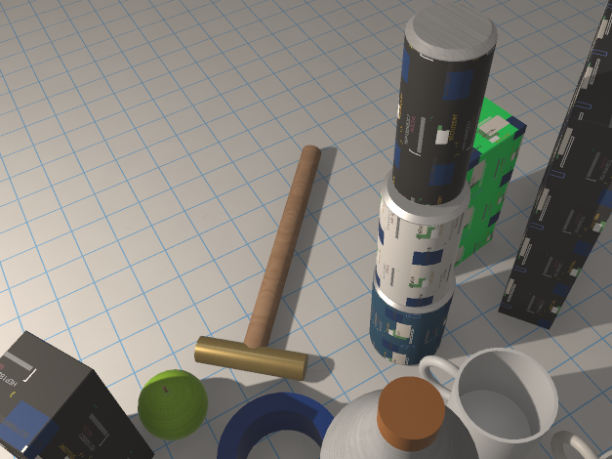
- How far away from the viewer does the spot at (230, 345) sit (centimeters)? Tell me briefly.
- Approximately 62.7 centimeters.
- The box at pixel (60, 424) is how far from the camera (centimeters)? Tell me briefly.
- Roughly 43.6 centimeters from the viewpoint.
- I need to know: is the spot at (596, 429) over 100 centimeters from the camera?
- no
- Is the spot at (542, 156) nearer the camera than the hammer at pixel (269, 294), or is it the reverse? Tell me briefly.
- the hammer at pixel (269, 294)
